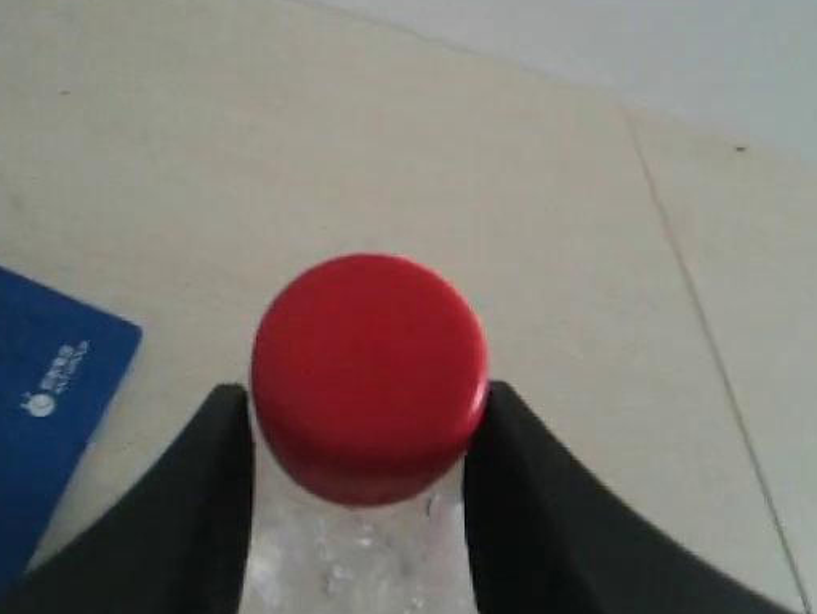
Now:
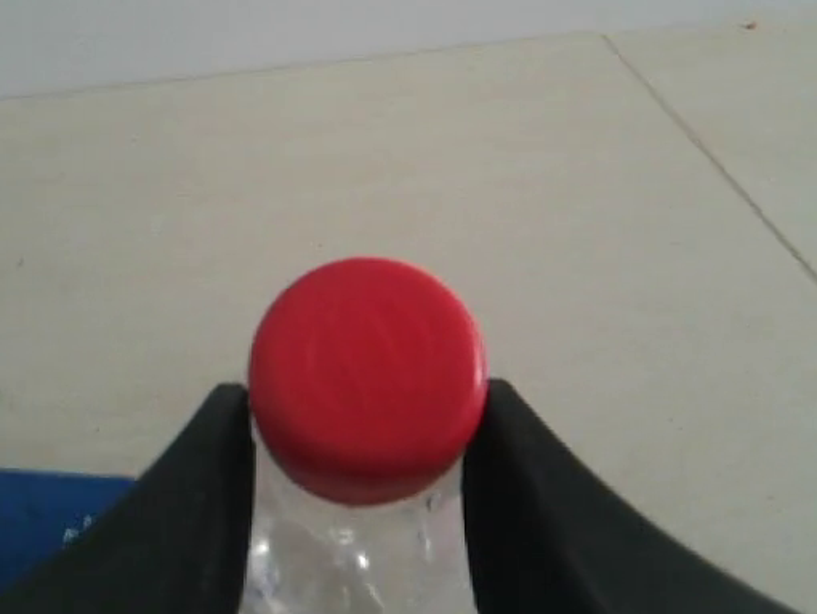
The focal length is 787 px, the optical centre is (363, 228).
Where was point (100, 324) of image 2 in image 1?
[126, 179]
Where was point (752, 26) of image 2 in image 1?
[742, 149]
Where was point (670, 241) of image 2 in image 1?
[620, 301]
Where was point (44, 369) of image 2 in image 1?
[67, 198]
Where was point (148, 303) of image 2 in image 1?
[173, 177]
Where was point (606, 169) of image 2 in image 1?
[588, 220]
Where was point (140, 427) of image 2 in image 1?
[140, 282]
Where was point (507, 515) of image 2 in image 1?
on the gripper
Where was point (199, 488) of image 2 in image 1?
on the gripper
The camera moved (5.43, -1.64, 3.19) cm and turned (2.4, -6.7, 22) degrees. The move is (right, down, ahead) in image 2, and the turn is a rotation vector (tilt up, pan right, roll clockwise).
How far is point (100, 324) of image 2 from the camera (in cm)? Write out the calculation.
Match in image 1: (126, 179)
Lens distortion: small
Without the rotation = (126, 179) rotated by (-2.4, 6.7, -22) degrees = (226, 285)
Disparity in x = 226 − 100 = 126 px
Pixels from centre = 226 − 363 = -137 px
Depth = (focal length × move right − pixels from centre × move ahead) / disparity = (787 × 5.43 − (-137) × 3.19) / 126 = (4273.41 − (-437.03)) / 126 = 4710.44 / 126 = 37.4 cm
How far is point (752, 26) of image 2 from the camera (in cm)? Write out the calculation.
Match in image 1: (742, 149)
Lens distortion: small
Without the rotation = (742, 149) rotated by (-2.4, 6.7, -22) degrees = (801, 16)
Disparity in x = 801 − 752 = 49 px
Pixels from centre = 801 − 363 = 438 px
Depth = (focal length × move right − pixels from centre × move ahead) / disparity = (787 × 5.43 − 438 × 3.19) / 49 = (4273.41 − 1397.22) / 49 = 2876.19 / 49 = 58.7 cm
